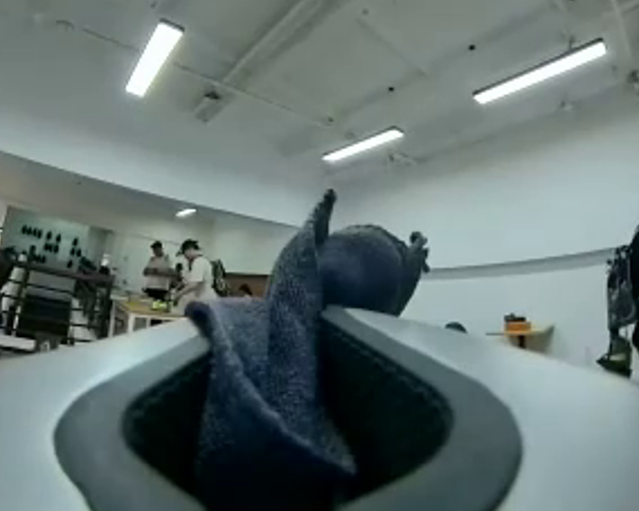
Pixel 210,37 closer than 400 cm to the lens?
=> Yes.
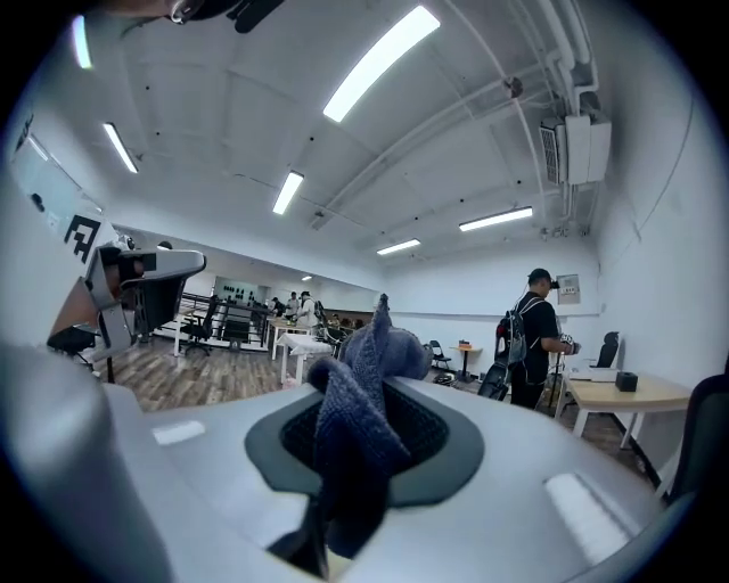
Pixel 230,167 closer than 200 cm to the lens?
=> No.
